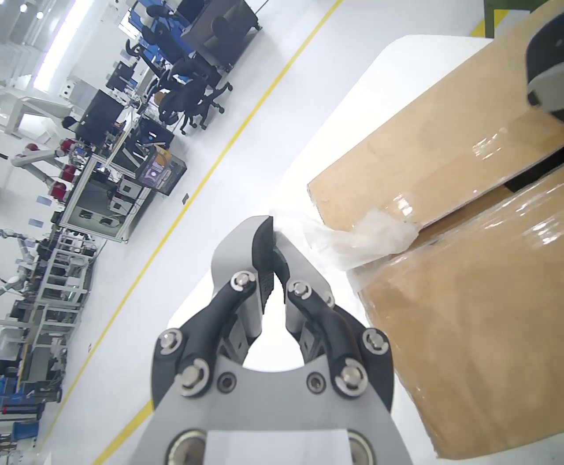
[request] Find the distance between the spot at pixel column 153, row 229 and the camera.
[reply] About 2673 millimetres from the camera.
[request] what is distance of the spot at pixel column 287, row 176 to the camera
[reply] Estimated at 512 millimetres.
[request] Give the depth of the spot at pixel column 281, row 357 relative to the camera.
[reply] Close to 370 millimetres.
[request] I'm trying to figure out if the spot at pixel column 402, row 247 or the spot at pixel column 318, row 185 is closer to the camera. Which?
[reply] That would be the spot at pixel column 402, row 247.
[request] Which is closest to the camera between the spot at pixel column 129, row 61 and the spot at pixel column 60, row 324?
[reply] Closer: the spot at pixel column 60, row 324
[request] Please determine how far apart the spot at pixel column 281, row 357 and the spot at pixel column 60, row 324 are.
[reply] approx 5099 millimetres
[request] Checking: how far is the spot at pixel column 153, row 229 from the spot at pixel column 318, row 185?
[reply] Looks like 2917 millimetres.
